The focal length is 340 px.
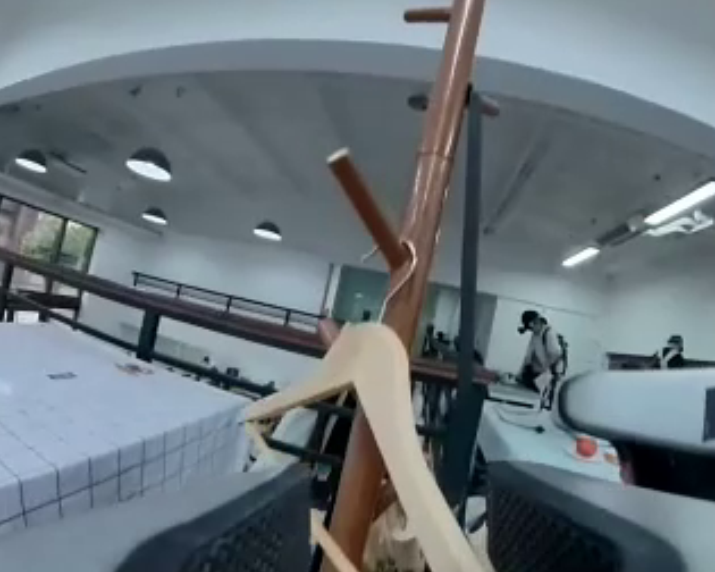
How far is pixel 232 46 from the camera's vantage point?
137.0 cm

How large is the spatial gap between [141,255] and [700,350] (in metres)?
9.612

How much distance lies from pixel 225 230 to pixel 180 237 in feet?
3.824

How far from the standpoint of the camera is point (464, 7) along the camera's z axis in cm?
28.0

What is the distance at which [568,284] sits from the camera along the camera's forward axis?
209.22 inches

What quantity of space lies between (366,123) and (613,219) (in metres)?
3.611

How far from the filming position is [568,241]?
195.23 inches

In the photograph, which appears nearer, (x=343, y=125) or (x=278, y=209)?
(x=343, y=125)

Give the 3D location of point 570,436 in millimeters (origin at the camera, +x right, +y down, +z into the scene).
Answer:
(905, 649, 1219)

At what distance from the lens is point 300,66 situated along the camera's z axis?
143.5 centimetres

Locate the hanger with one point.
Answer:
(425,511)

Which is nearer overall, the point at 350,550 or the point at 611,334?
the point at 350,550

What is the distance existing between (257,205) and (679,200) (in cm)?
618.5

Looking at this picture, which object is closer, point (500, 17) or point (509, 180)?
point (500, 17)

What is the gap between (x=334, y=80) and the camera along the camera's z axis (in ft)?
10.689

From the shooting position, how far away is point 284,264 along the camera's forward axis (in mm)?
6438

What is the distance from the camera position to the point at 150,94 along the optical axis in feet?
11.729

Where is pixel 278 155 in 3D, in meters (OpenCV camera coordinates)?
(-1.199, -1.946, 4.945)
